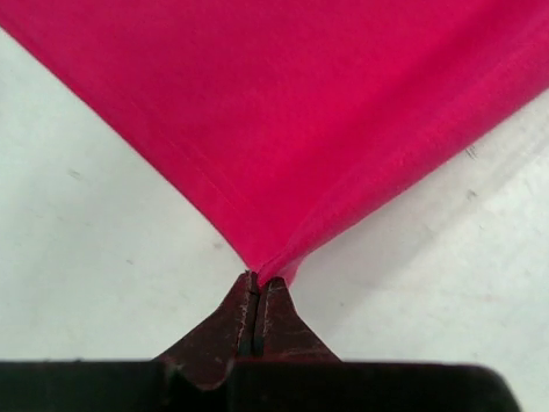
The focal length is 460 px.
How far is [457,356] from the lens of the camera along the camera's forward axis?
0.218 metres

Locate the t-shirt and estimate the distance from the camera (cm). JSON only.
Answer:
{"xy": [301, 82], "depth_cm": 20.6}

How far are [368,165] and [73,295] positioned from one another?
0.545 ft

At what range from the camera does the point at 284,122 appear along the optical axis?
0.209 meters

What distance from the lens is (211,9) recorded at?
20.7cm

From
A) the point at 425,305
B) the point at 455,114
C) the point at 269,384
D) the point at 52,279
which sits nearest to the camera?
the point at 269,384

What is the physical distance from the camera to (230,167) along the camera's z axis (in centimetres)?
21.7

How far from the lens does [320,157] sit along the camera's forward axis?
0.687 ft

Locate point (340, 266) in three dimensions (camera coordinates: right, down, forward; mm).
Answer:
(32, 29, 220)

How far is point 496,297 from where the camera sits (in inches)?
8.36

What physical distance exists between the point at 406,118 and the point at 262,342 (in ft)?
0.470

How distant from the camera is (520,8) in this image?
0.187 m

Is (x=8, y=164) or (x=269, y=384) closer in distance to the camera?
(x=269, y=384)

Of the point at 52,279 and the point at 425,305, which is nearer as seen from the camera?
the point at 425,305

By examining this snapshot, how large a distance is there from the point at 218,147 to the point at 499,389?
0.632 feet

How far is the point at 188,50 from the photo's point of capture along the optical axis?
212 millimetres

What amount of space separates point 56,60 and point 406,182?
175mm

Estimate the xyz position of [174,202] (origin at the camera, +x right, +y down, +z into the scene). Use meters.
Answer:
(-0.049, -0.001, 0.227)
